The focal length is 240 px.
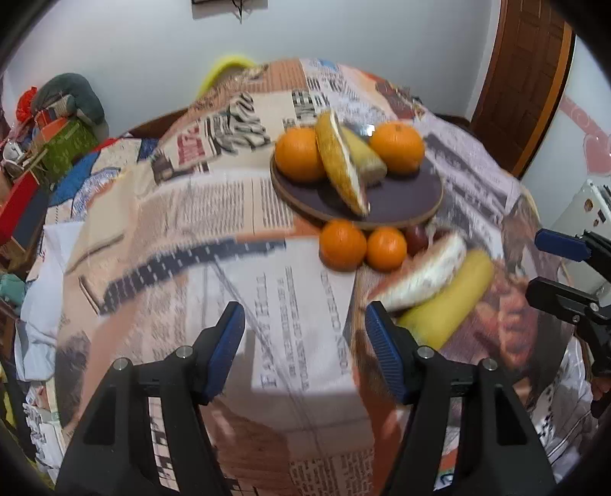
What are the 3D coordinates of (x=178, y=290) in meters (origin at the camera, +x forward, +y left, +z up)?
(0.158, 0.098, -0.033)

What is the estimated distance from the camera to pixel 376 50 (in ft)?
3.688

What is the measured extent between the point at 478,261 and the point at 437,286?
0.057m

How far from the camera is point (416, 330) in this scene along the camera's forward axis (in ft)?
0.407

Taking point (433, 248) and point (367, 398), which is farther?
point (433, 248)

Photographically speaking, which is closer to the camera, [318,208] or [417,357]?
[417,357]

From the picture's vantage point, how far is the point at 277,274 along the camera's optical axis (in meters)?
0.175

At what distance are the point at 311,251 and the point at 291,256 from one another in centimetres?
1.7

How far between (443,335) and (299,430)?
0.106 metres

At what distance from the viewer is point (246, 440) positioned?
4.03 inches

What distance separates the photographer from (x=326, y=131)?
0.187 metres

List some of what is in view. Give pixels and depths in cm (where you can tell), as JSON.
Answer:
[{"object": "dark round plate", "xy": [401, 198], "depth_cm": 23.0}, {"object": "newspaper-print cloth", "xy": [229, 214], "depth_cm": 21.1}, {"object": "pomelo wedge", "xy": [342, 164], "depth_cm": 18.0}, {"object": "wooden door", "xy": [523, 76]}]

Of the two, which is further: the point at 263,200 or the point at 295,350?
the point at 263,200

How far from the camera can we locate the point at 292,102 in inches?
17.04

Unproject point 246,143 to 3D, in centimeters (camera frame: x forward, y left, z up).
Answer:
(31.1, 8.7, 15.0)

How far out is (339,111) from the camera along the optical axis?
0.425m

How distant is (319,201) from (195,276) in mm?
131

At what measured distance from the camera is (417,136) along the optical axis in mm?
224
